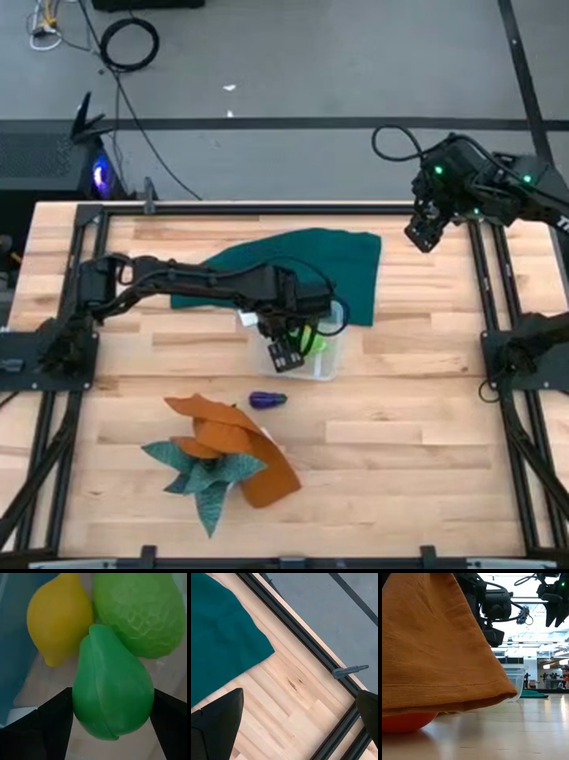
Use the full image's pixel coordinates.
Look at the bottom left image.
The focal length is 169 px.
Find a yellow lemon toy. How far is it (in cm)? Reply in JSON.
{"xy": [60, 617], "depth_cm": 9.4}
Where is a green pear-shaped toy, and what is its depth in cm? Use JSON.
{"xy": [111, 690], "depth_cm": 7.9}
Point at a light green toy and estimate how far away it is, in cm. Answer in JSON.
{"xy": [141, 611], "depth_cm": 8.6}
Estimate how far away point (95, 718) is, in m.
0.08
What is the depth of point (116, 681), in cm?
7.9
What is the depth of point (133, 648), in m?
0.09
